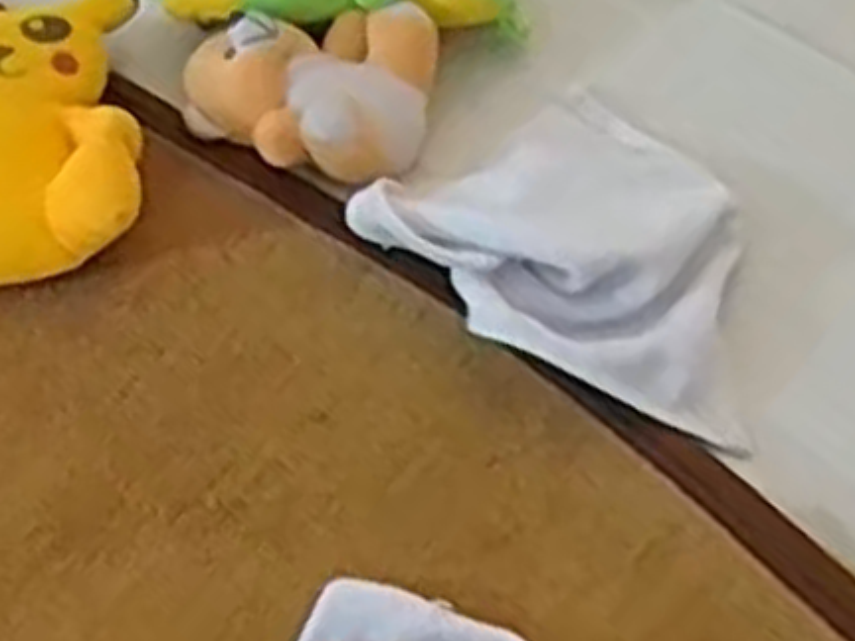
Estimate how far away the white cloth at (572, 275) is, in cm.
68.4
